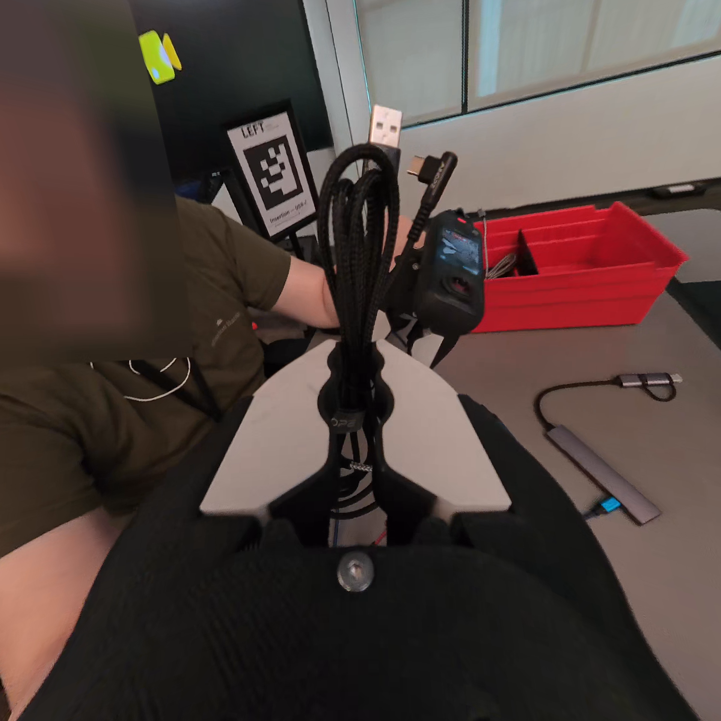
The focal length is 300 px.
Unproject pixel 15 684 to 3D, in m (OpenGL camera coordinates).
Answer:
(-0.227, -0.214, -0.199)

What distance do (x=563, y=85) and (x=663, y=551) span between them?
303.0cm

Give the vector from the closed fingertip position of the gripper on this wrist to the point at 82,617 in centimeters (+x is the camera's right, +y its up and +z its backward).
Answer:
(-4.4, -4.9, 9.6)

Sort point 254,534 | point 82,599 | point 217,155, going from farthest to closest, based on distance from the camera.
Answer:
1. point 217,155
2. point 82,599
3. point 254,534

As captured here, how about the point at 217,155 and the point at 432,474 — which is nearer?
the point at 432,474

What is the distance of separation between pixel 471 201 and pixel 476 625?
10.262 ft

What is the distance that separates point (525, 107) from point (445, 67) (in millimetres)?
645

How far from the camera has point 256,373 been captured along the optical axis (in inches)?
21.07

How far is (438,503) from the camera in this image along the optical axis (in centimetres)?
6.4

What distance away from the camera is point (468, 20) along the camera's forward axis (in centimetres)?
201.3

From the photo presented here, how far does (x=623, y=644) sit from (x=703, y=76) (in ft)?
11.047

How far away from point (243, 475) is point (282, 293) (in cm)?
47.7

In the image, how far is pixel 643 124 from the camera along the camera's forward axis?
2.103 meters

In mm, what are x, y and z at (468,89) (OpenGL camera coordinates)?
(800, 1997, -2233)

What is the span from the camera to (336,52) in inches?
86.61

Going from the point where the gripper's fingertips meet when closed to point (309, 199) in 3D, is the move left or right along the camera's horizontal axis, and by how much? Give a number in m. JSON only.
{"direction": "left", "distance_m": 0.163}

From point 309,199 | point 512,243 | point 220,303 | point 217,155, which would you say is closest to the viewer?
point 220,303

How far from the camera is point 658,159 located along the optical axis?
7.219 feet

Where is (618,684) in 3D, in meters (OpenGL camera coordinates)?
(0.033, -0.042, -0.039)

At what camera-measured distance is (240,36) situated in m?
1.151

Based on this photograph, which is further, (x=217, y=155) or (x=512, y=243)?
(x=217, y=155)

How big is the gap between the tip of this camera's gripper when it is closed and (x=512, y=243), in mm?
549

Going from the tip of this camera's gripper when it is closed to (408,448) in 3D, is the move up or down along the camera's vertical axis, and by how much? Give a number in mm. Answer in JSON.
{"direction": "down", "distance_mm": 29}

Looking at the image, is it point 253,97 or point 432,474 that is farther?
point 253,97

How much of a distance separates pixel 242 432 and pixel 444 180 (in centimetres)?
15.0

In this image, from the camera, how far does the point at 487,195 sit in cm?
259.5

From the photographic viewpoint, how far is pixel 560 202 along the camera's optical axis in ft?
8.261
